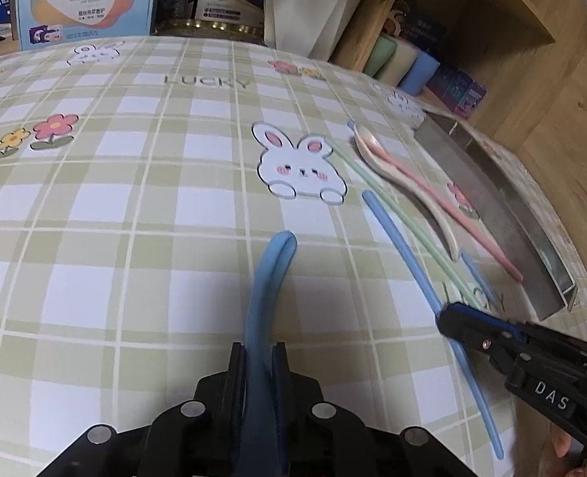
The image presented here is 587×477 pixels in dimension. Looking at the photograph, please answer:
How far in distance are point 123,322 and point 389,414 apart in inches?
5.55

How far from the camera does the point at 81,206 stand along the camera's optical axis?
149 mm

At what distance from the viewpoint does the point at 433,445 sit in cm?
5.7

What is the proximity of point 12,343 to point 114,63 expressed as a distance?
1.070 feet

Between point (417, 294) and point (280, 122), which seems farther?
point (280, 122)

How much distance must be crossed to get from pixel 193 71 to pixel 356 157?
0.20m

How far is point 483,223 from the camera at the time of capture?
29.7 centimetres

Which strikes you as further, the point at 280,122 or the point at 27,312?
the point at 280,122

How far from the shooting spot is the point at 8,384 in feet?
0.26

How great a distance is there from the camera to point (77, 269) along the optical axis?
0.13 meters

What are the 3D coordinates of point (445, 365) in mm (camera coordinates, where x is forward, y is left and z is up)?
(166, -100, -77)

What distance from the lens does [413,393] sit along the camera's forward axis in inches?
5.79

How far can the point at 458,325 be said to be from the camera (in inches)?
6.61

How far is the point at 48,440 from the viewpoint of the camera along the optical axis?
0.07m

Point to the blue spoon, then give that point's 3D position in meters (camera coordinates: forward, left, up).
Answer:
[259,335], at (0.136, 0.015, -0.045)

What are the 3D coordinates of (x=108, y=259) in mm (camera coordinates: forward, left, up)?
(136, 94, -9)

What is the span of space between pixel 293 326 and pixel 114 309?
88mm

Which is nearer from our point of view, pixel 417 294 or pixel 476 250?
pixel 417 294
